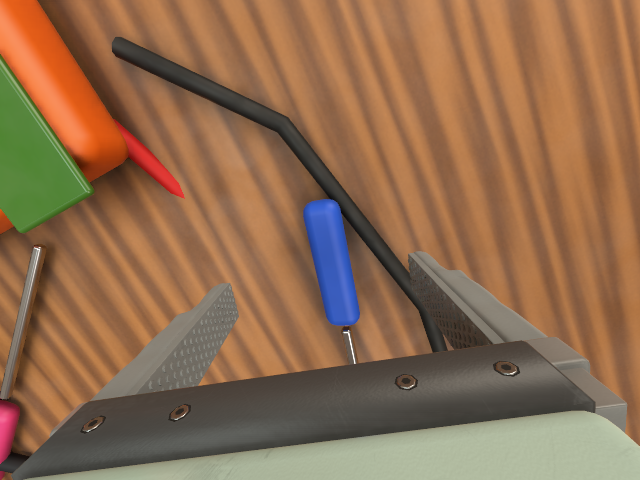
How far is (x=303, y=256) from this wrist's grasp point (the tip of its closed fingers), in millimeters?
74

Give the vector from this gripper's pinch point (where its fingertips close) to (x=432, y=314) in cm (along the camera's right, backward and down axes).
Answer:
(5.4, 4.1, 0.8)

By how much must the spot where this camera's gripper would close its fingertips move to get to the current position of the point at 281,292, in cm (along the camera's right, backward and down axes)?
(-3.5, -8.0, 1.8)

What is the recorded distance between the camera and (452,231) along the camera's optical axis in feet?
0.813

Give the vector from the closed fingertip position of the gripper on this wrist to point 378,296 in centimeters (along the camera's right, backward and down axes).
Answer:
(5.2, -8.0, 2.2)

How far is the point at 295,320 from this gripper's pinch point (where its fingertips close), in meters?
0.101

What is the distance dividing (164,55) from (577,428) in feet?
0.932

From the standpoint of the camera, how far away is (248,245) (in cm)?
25.3

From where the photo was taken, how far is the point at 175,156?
235mm

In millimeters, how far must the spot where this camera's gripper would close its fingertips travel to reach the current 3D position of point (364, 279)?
86

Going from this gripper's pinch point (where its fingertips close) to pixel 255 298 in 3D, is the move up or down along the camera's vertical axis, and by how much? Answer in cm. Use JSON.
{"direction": "down", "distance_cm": 2.4}

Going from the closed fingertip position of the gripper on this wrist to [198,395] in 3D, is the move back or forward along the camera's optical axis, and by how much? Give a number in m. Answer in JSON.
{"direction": "back", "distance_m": 0.113}

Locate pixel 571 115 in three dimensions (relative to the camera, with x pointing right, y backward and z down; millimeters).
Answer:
(191, -224, -95)

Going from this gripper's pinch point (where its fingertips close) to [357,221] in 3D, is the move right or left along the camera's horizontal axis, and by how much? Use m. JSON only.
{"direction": "right", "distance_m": 0.029}

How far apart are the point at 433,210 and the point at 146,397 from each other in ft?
0.747

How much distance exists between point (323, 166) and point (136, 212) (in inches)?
6.37

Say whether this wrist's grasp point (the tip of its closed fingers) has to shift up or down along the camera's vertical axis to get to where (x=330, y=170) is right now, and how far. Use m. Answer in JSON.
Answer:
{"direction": "up", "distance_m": 0.084}

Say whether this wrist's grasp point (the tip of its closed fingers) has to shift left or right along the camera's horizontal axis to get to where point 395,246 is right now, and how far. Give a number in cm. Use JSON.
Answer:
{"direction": "right", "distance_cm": 6.4}

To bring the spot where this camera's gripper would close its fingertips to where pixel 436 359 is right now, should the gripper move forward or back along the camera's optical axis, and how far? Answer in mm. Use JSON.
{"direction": "back", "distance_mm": 116}

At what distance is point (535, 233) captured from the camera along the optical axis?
0.247 metres
